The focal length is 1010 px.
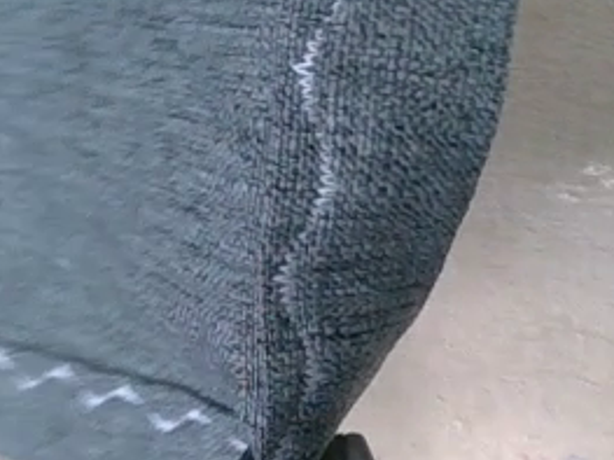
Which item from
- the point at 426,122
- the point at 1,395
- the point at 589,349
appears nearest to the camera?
the point at 426,122

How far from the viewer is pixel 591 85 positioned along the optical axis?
0.609 feet

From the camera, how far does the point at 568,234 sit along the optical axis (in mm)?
199

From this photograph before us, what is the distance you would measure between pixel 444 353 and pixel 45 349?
9.9 centimetres

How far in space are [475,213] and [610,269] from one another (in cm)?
3.0

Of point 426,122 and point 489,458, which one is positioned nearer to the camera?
point 426,122

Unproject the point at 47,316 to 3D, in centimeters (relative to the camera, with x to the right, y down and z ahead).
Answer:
(-6.2, 2.1, 24.4)

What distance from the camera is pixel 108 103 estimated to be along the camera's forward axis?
0.701ft

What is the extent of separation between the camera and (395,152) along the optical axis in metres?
0.12

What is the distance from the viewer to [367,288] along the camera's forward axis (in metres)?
0.13

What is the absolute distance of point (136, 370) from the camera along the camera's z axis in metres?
0.24

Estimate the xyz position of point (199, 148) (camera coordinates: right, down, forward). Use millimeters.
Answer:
(-22, -16, 209)

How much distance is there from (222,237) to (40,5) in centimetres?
6.0

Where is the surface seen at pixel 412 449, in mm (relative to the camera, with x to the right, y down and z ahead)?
(25, 51, 232)

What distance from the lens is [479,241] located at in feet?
0.67

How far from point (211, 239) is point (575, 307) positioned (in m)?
0.08

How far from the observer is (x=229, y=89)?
201 mm

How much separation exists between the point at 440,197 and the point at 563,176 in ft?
0.25

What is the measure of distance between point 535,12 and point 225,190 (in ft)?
0.23

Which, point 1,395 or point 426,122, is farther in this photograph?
point 1,395

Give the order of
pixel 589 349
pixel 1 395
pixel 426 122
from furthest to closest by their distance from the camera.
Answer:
pixel 1 395
pixel 589 349
pixel 426 122

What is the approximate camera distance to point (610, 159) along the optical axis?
190 millimetres
